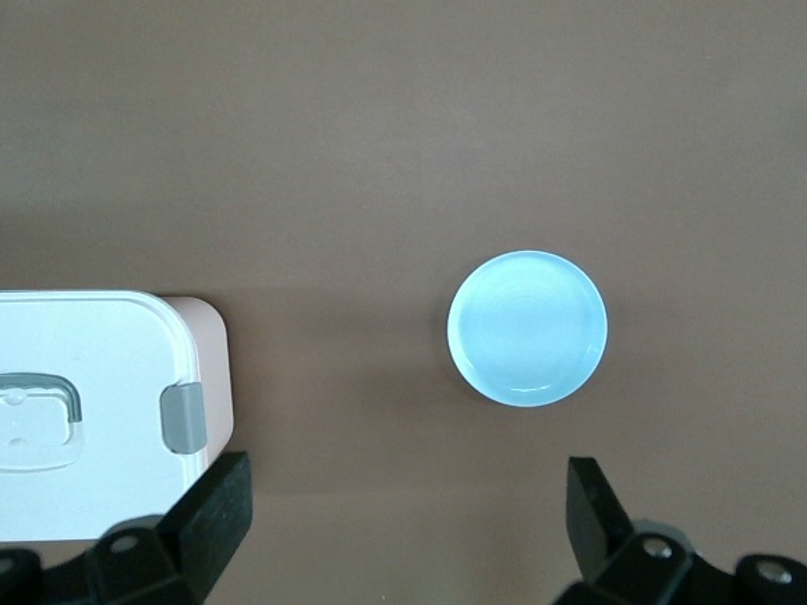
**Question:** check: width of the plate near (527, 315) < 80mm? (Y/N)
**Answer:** N

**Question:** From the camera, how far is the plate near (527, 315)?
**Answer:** ~0.636m

